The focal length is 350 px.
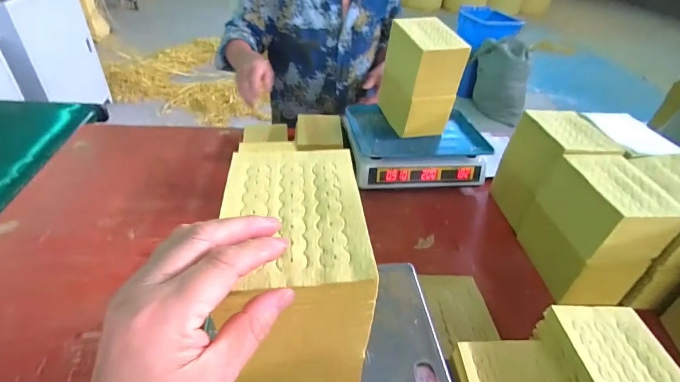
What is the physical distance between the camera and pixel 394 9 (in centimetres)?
105.7

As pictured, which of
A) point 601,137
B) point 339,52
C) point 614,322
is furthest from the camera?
point 339,52

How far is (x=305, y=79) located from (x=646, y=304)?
937 millimetres

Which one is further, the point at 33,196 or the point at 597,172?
the point at 33,196

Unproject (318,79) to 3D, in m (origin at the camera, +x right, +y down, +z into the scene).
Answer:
(-0.064, -0.335, 1.049)

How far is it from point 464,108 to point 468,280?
7.126 feet

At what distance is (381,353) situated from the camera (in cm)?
44.3

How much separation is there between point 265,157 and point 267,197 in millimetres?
56

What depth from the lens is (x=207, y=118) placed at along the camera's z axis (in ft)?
8.514

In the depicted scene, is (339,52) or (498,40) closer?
(339,52)

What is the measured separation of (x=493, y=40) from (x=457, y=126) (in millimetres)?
2021

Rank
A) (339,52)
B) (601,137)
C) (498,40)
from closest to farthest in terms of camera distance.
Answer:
(601,137), (339,52), (498,40)

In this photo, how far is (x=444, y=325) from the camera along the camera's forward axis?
584 mm

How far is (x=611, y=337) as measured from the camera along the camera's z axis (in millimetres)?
432

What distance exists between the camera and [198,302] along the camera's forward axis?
0.175 m

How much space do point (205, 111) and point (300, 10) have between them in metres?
1.890

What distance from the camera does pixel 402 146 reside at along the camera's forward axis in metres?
0.821

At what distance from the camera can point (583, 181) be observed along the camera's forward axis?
1.885ft

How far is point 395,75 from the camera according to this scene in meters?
0.814

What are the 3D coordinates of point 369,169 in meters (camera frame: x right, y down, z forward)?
(0.066, -0.048, 0.784)

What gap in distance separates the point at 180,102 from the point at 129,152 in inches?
78.81

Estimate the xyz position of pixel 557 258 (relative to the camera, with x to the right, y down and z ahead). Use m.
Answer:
(0.392, 0.121, 0.637)

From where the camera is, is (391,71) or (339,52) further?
(339,52)
